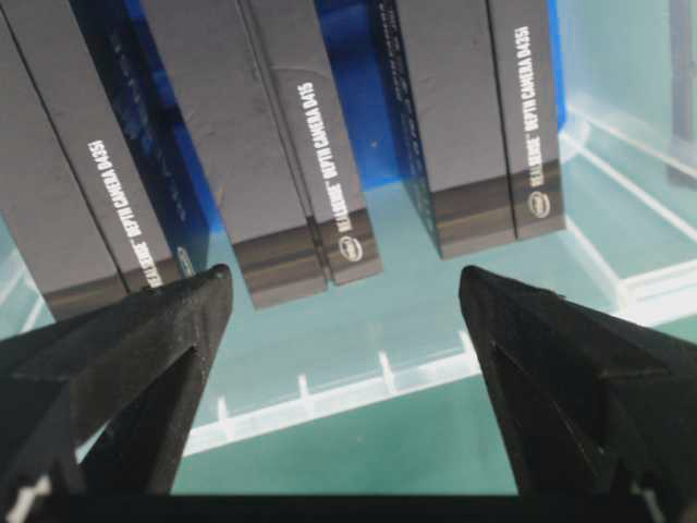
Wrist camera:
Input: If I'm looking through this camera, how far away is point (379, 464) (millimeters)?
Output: 472 mm
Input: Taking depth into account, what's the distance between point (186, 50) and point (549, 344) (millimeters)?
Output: 170 mm
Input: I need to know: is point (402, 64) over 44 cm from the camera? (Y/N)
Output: N
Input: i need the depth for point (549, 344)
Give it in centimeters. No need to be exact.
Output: 11 cm
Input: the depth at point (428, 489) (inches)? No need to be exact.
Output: 19 in
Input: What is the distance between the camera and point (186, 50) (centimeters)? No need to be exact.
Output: 23 cm
